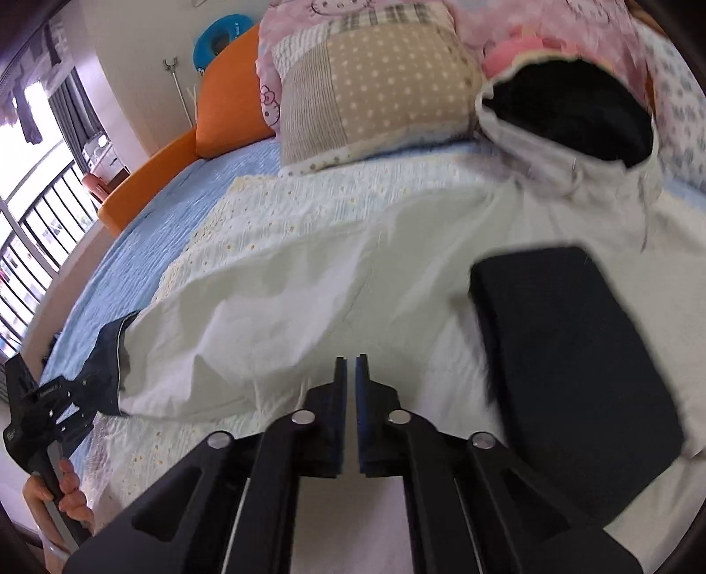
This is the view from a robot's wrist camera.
**Question:** Taking 300 mm as the threshold, is the spot at pixel (229, 121) beyond it from the camera?
**Answer:** Yes.

**Question:** Judging by depth only, is the spot at pixel (360, 207) nearer to the viewer than the spot at pixel (520, 198)?
**Answer:** No.

**Question:** Is the spot at pixel (426, 144) more than 500 mm from where the picture was taken?
**Answer:** No.

**Question:** Which one is closer up, the spot at pixel (174, 305) or the spot at pixel (225, 371)? Tell me briefly.
**Answer:** Looks like the spot at pixel (225, 371).

